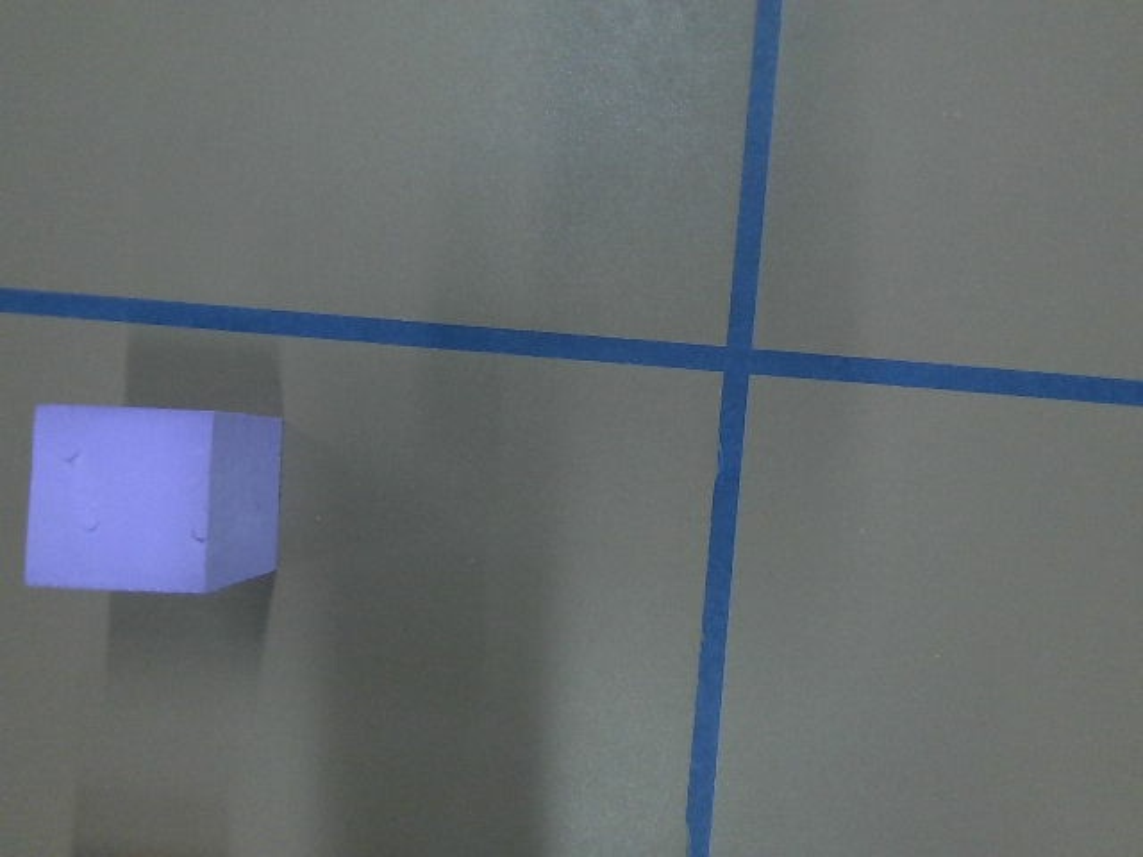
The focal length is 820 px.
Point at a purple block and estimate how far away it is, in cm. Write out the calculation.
Position in the image: (152, 499)
Edge pixels: (149, 590), (158, 410)
Size in pixels = √((158 − 149)² + (590 − 410)²) = 180 px
Physical size ≈ 6.0 cm
Distance from the camera = focal length × physical size / size in pixels = 820 × 6.0 / 180 = 27.3 cm
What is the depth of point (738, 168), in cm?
33.6
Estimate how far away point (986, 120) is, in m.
0.333
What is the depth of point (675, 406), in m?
0.334
